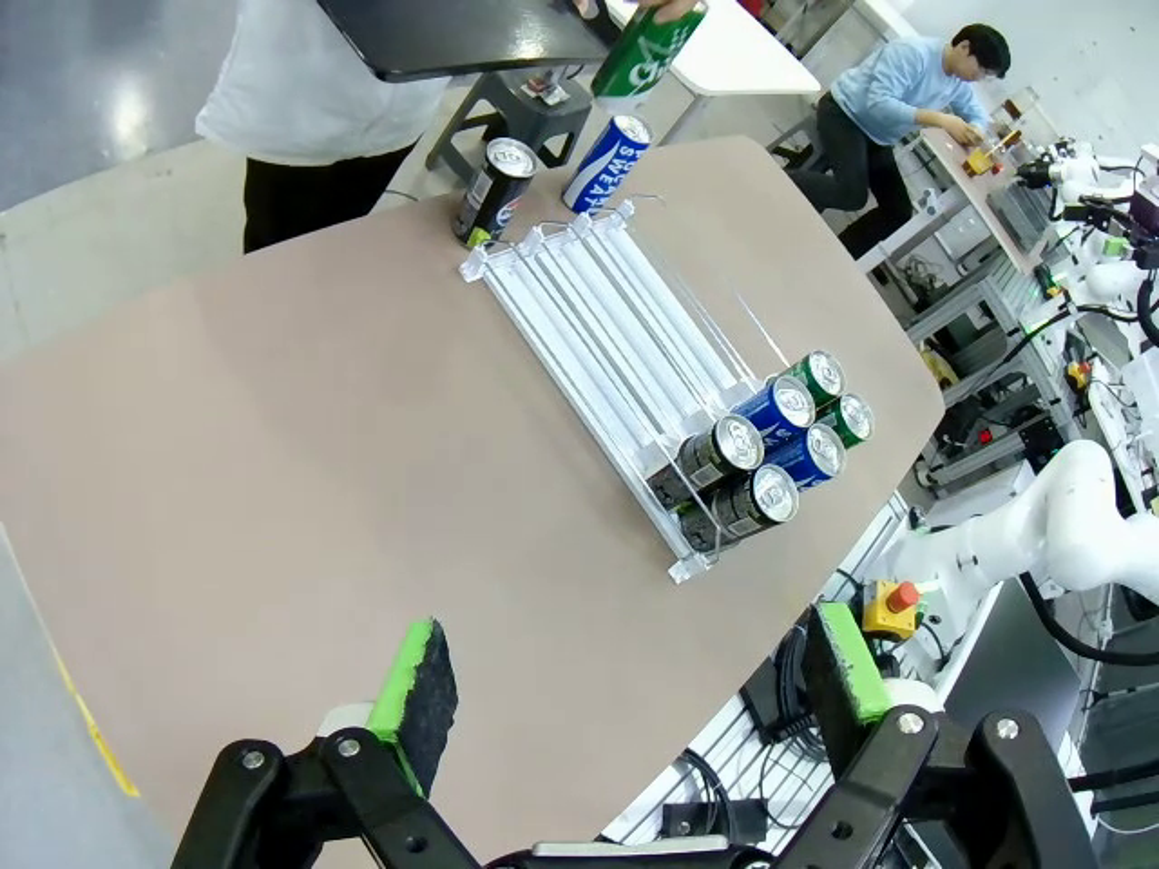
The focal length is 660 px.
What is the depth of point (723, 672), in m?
0.603
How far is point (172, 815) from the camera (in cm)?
34.7
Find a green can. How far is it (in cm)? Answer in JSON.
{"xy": [852, 417], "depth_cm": 61.3}
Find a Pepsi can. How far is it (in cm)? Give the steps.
Location: (815, 457)
Edge pixels: (796, 438), (822, 482)
Size in pixels = sqrt((822 - 796)^2 + (482 - 438)^2) = 51 px
Actual size: about 4.7 cm
Distance from the camera = focal length * actual size / size in pixels = 660 * 4.7 / 51 = 60.8 cm
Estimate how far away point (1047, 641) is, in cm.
105.6
